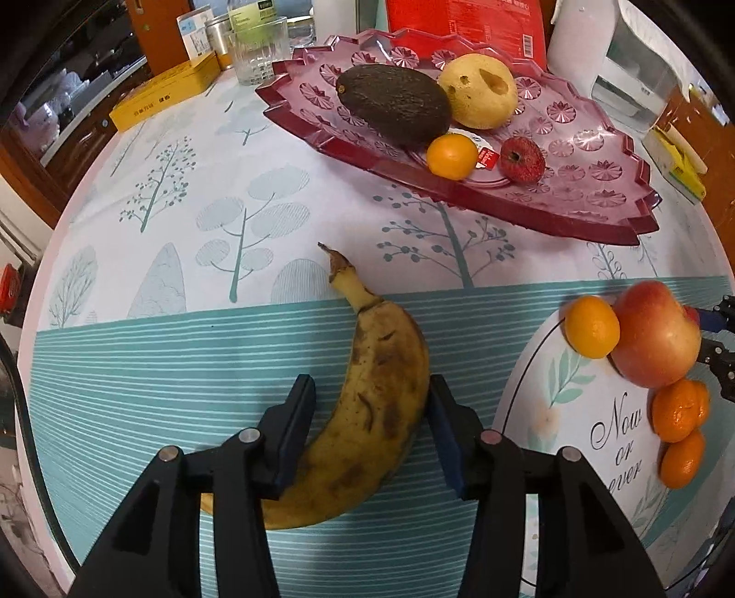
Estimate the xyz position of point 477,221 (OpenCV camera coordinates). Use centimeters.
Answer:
(7.0, -5.6, 16.0)

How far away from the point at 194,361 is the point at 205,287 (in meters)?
0.043

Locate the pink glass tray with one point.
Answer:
[597,183]

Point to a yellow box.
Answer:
(166, 96)

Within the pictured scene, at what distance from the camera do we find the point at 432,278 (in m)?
0.146

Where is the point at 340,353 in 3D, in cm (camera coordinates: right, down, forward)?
(-1.2, 1.9, 13.2)

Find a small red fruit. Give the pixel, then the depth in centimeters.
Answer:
(521, 158), 14.9 centimeters

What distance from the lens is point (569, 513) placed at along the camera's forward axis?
0.135 ft

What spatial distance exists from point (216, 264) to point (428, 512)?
0.176m

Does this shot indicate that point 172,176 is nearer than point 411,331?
No

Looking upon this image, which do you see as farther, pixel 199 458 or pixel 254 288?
pixel 254 288

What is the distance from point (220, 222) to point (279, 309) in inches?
3.19

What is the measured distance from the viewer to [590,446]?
0.109m

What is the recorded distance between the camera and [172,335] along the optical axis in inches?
5.32

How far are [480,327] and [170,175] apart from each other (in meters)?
0.273

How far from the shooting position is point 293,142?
0.626 ft

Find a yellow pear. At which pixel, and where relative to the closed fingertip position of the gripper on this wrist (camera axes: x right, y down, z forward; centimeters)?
(477, 90), offset (8.2, -19.7, 1.7)

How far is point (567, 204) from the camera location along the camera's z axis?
133mm

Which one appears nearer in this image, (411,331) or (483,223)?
(411,331)

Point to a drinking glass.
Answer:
(257, 50)

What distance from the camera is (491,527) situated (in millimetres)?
43

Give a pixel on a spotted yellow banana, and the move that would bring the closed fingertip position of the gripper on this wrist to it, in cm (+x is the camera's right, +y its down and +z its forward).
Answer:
(372,405), offset (0.2, -0.4, -3.9)

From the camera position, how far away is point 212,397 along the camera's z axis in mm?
124
